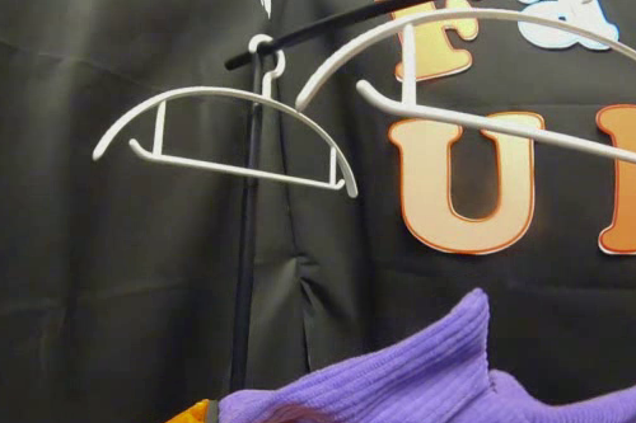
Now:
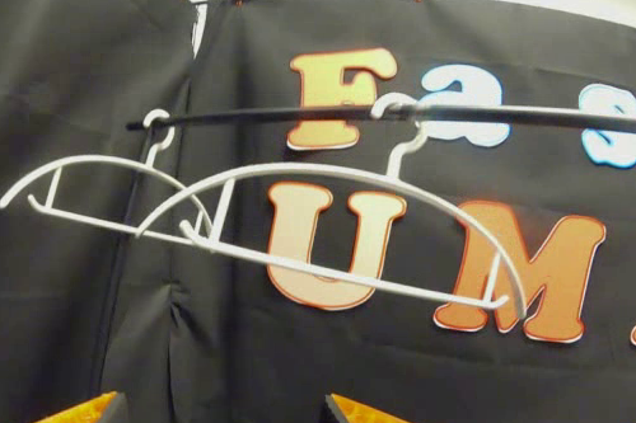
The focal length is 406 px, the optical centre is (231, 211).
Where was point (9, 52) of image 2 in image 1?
[71, 18]
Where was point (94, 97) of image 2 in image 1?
[175, 62]
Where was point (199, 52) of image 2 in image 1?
[272, 10]
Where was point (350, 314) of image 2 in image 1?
[507, 255]
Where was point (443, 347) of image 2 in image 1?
[609, 279]
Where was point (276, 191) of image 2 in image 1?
[396, 130]
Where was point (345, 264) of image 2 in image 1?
[492, 198]
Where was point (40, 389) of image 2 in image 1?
[170, 394]
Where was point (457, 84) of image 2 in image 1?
out of view
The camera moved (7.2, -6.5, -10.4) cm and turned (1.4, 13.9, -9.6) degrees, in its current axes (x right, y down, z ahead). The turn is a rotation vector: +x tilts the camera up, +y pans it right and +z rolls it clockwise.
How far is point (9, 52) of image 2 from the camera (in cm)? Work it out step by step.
Match in image 1: (71, 18)
Lens distortion: too large to triangulate
Estimated depth ≈ 57.6 cm
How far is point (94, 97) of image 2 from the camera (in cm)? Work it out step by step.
Match in image 1: (175, 62)
Lens distortion: too large to triangulate
Estimated depth ≈ 80.6 cm
